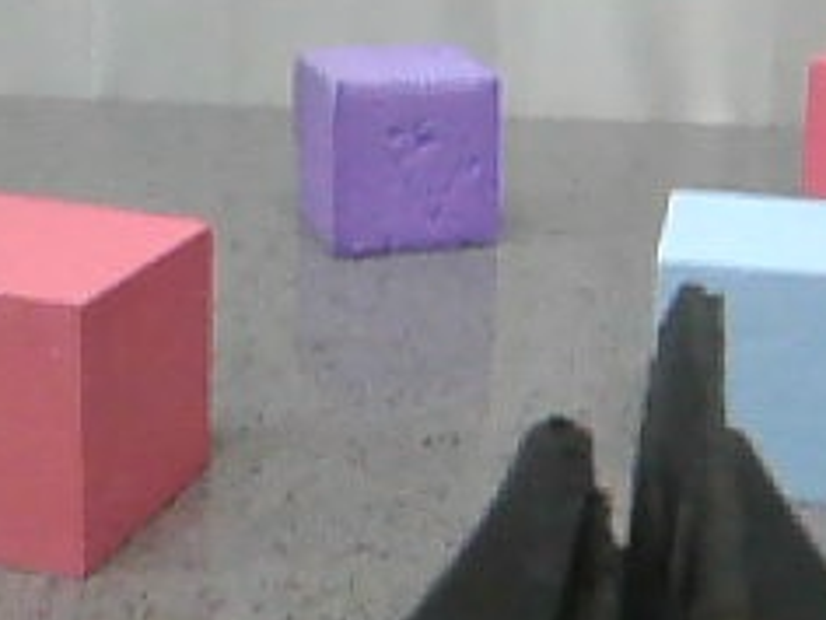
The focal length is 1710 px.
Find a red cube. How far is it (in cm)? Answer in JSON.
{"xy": [15, 341], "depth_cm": 35.4}
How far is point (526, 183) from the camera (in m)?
0.687
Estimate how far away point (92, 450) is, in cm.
36.1
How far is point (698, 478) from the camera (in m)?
0.108
